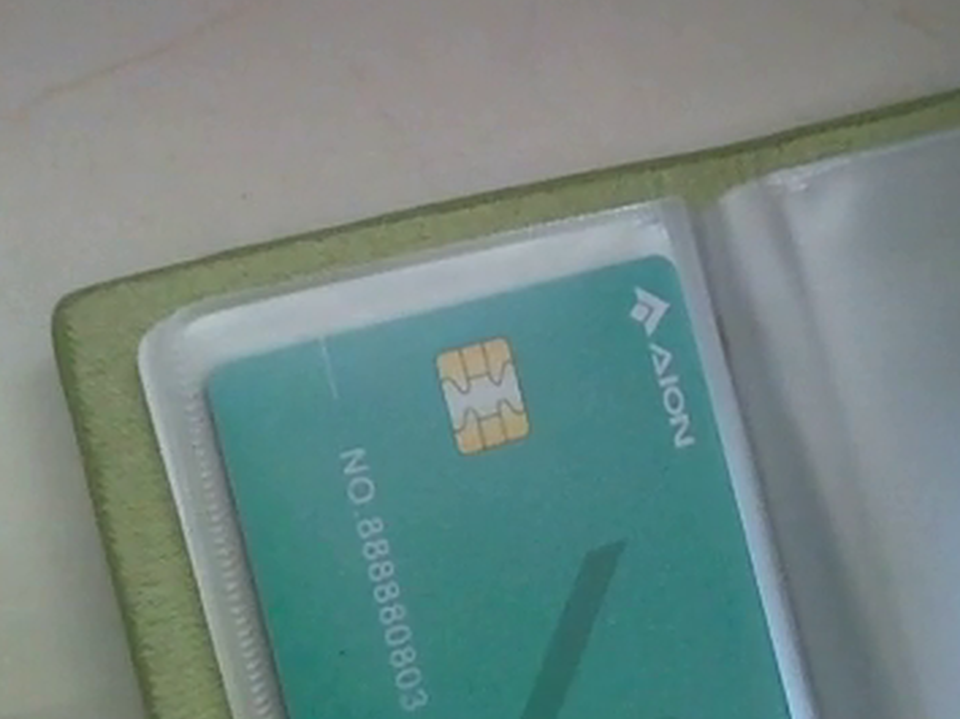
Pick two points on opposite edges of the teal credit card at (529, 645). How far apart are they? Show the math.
Physical span ~ 5.3 cm
Opposite edges: (286, 706), (757, 589)
Apparent span = sqrt((757 - 286)**2 + (706 - 589)**2) = 485 px
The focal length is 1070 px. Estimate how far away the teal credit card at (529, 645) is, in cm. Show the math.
Depth = focal length * physical span / apparent span = 1070 * 5.3 / 485 = 11.7 cm
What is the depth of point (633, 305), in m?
0.12
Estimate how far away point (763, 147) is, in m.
0.14
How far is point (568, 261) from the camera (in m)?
0.12
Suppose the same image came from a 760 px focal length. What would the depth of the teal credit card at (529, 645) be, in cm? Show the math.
Depth = focal length * physical span / apparent span = 760 * 5.3 / 485 = 8.3 cm
